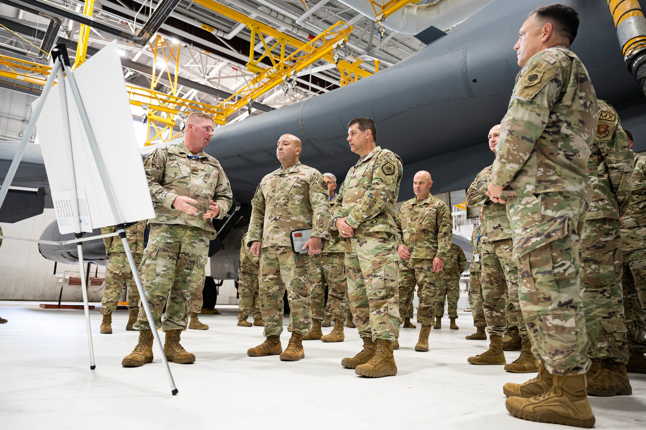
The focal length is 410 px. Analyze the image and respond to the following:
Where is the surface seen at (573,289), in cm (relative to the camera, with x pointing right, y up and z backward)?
(96, -29, -158)

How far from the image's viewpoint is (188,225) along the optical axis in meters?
2.90

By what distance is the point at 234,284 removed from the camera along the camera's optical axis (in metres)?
18.4

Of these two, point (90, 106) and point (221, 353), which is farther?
point (221, 353)

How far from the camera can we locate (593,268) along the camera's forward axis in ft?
6.93

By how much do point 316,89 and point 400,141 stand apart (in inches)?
455

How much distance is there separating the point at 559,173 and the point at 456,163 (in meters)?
3.27

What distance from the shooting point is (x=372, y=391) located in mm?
2047

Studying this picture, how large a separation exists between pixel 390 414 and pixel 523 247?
857 millimetres

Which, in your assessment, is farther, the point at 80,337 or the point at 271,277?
the point at 80,337

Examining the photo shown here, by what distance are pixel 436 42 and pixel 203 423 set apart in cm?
456

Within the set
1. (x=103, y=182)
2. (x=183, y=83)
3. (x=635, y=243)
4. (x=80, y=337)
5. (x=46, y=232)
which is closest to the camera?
(x=103, y=182)

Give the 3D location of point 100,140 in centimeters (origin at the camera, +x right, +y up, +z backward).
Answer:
(-110, 37, -204)

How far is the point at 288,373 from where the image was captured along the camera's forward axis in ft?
8.06

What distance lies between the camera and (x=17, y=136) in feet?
55.3

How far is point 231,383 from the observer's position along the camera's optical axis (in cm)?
215

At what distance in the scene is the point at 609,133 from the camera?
7.37 feet

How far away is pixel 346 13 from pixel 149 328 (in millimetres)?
10498

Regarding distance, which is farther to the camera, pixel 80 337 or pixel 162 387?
pixel 80 337

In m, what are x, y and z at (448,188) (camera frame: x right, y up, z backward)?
(1.46, 0.31, -4.81)

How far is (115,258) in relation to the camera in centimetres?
487

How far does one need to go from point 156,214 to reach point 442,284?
2.99 meters

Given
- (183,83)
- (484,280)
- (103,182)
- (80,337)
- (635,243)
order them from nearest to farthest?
(103,182), (635,243), (484,280), (80,337), (183,83)
